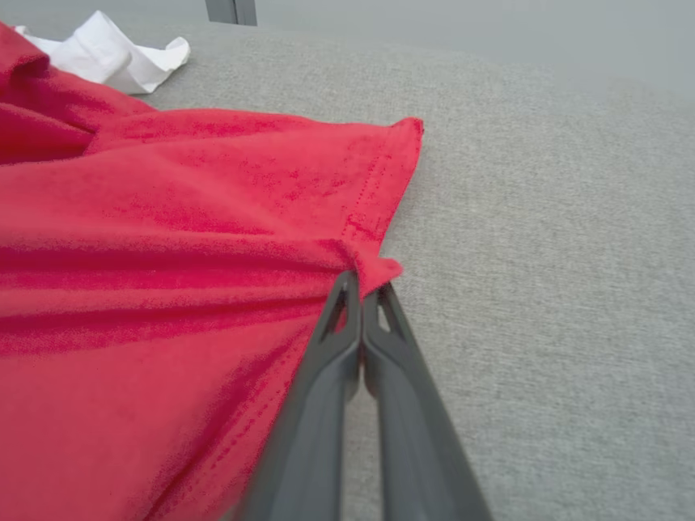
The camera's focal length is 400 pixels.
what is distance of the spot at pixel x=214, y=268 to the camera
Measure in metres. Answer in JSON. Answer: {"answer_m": 0.139}
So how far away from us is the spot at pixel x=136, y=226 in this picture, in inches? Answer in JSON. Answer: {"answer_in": 5.6}
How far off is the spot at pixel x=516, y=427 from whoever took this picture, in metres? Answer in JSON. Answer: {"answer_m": 0.134}
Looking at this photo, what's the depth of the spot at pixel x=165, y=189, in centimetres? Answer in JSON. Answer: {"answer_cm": 14.5}
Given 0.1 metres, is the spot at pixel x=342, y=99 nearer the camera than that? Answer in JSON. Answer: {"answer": false}
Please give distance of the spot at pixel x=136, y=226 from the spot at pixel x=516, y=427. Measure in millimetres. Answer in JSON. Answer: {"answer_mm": 149}
